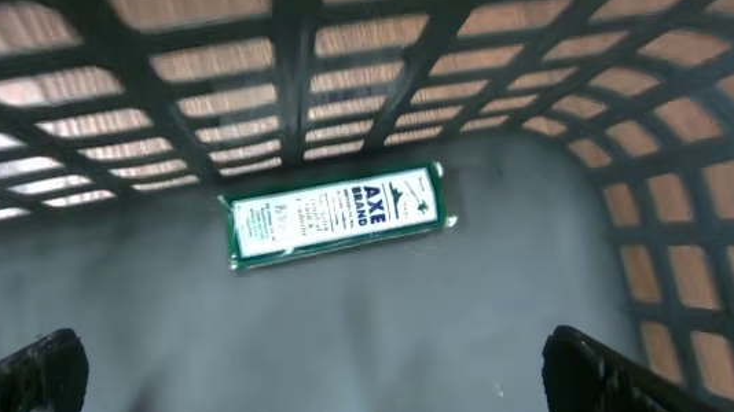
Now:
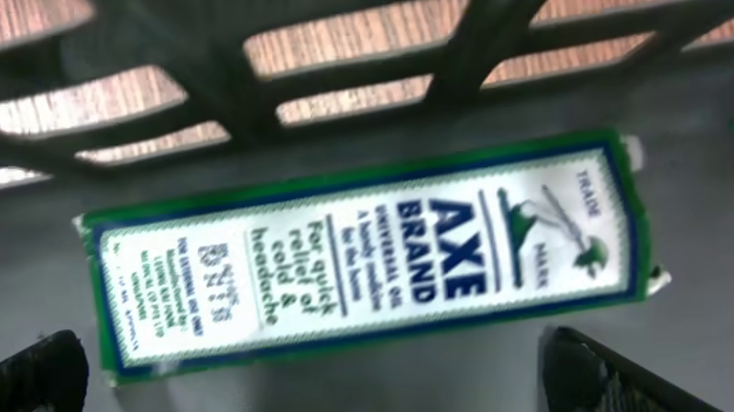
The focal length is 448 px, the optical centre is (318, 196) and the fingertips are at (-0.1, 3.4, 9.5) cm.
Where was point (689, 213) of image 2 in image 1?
[473, 200]
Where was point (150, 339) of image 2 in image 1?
[254, 245]
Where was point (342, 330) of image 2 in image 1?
[332, 237]
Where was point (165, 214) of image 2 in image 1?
[259, 193]
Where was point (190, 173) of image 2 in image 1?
[254, 176]
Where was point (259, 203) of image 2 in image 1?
[298, 188]
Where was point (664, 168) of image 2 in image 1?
[462, 181]
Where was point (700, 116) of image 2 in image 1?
[475, 159]
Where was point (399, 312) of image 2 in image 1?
[353, 229]
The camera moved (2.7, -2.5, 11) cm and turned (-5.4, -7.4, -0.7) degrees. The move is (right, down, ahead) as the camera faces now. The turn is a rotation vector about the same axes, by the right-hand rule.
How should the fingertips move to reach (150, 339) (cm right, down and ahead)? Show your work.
In image 1: (254, 245)
Lens distortion: small
With the camera's turn undone = (254, 245) rotated by (5.4, 7.4, 0.7) degrees = (312, 202)
Disparity in x = 312 - 150 = 162 px
Pixels from centre = 312 - 318 = -6 px
Depth = (focal length × move right - pixels from centre × move ahead) / disparity = (448 × 2.7 - (-6) × 11) / 162 = (1209.6 - (-66)) / 162 = 1275.6 / 162 = 7.9 cm
Right of the camera = (x - centre x) × depth / focal length = (150 - 318) × 7.9 / 448 = -3.0 cm
Down from the camera = (y - centre y) × depth / focal length = (339 - 196) × 7.9 / 448 = 2.5 cm
Offset = (right, down, depth) - fingertips = (-3.0, 2.5, 7.9) - (-0.1, 3.4, 9.5) = (-2.9, -0.9, -1.6) cm
If I closed now, would that point be between the fingertips? maybe
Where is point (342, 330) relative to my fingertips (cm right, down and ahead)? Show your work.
In image 1: (332, 237)
Lens distortion: small
With the camera's turn undone = (332, 237) rotated by (5.4, 7.4, 0.7) degrees = (390, 195)
Disparity in y = 195 - 330 = -135 px
Pixels from centre = 195 - 196 = -1 px
Depth = (focal length × move down - pixels from centre × move ahead) / disparity = (448 × (-2.5) - (-1) × 11) / (-135) = (-1120 - (-11)) / (-135) = -1109 / (-135) = 8.2 cm
Right of the camera = (x - centre x) × depth / focal length = (342 - 318) × 8.2 / 448 = 0.4 cm
Down from the camera = (y - centre y) × depth / focal length = (330 - 196) × 8.2 / 448 = 2.5 cm
Offset = (right, down, depth) - fingertips = (0.4, 2.5, 8.2) - (-0.1, 3.4, 9.5) = (0.5, -0.9, -1.3) cm
If I closed now, would that point be between the fingertips? maybe
